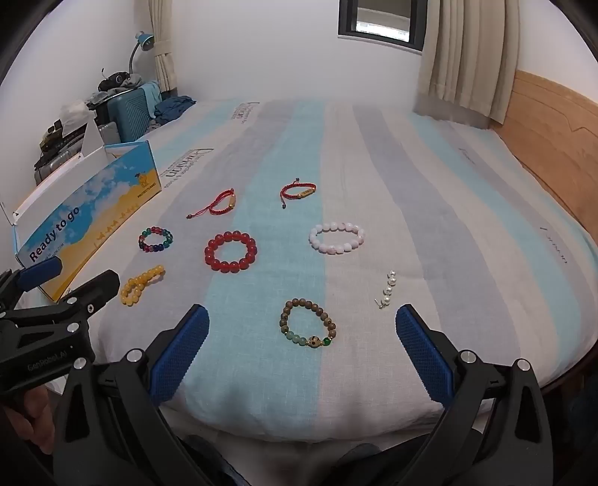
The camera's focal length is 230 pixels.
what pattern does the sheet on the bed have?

wide stripes

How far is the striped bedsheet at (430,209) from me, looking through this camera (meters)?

Approx. 0.419 m

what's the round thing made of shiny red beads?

it's a beaded bracelet.

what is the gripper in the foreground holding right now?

nothing, its jaws are empty

